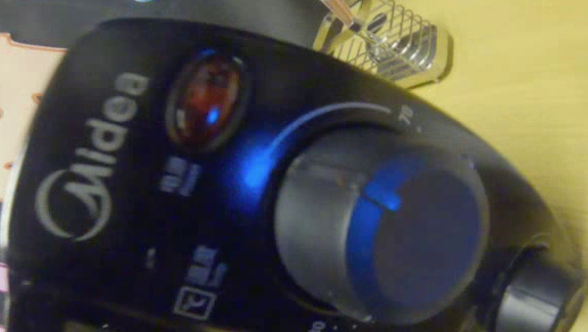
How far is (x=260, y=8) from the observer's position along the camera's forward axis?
60.1 centimetres

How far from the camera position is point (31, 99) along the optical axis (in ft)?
1.489

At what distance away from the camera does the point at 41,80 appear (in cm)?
46.2

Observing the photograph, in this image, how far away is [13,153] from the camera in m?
0.436

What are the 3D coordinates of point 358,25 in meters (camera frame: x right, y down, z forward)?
(0.058, -0.142, 0.262)

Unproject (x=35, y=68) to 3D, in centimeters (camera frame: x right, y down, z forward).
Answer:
(-43.9, -25.1, 45.8)

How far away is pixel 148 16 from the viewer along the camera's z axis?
0.535 m

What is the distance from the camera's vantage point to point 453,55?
293 mm

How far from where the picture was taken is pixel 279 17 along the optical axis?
61.1cm

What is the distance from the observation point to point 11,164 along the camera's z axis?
434 millimetres

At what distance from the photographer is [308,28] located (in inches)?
24.68
